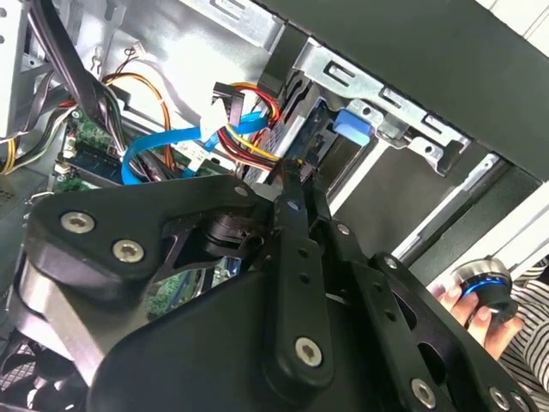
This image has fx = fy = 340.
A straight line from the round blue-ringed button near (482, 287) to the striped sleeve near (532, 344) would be 38.2cm long.
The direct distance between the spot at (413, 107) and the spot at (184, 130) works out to 12.7cm.
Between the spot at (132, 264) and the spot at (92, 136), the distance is 28.2cm.
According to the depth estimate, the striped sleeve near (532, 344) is 62.9cm from the camera.
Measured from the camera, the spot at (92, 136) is 30.4cm away.
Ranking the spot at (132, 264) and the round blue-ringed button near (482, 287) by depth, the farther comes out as the round blue-ringed button near (482, 287).
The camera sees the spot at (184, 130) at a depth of 20.1cm.
